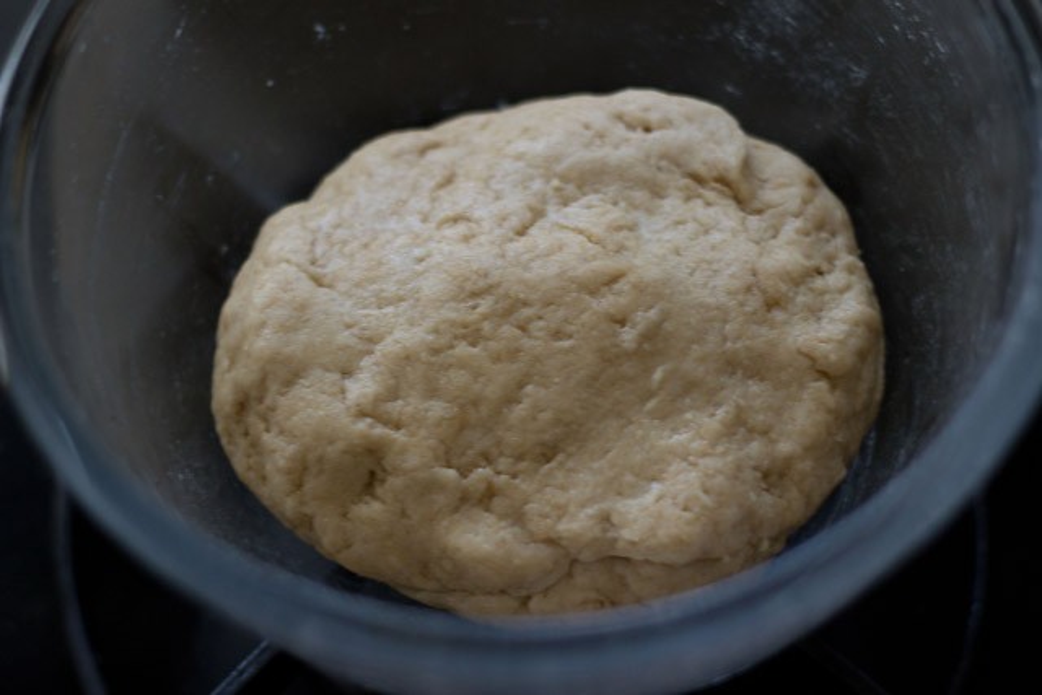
Which is nearest the camera out of the surface at (980, 85) and the surface at (41, 498)? Return JSON. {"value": "surface at (980, 85)"}
Checking: how far is the kneaded dough seen at (551, 355) from my camera right now (cm)? Return JSON. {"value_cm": 42.2}
Say the depth of the surface at (691, 450). Answer in cm. Return JSON. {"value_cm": 41.6}
How much distance separates the camera from the surface at (189, 321) (cm)? Return JSON. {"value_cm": 47.5}
